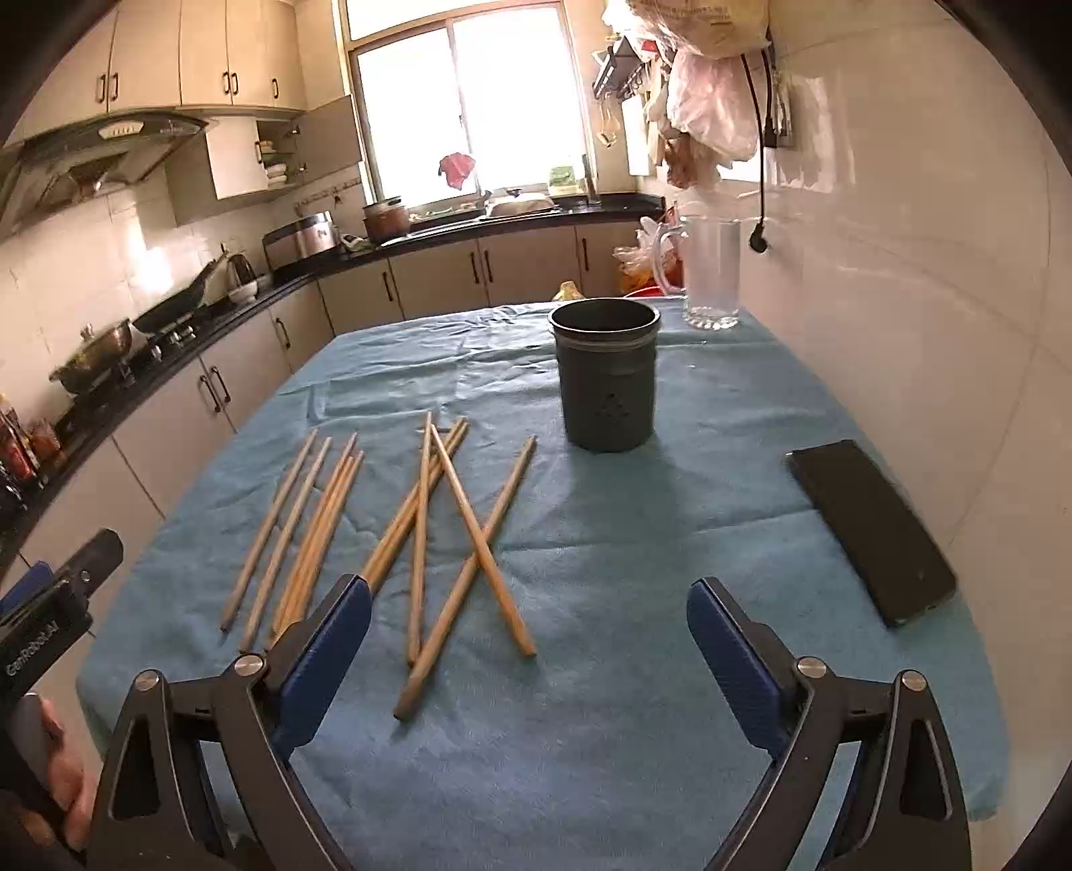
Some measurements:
How wide is the dark round utensil holder from the gripper's point of view? Roughly is fine.
70 mm.
How far is the wrinkled blue cloth from me, looking through this camera? Roughly is fine.
147 mm.
What's the as-the-crow-flies distance from the wrinkled blue cloth at (x=604, y=751) to the dark round utensil holder at (x=604, y=340)? Roughly is fine.
234 mm.
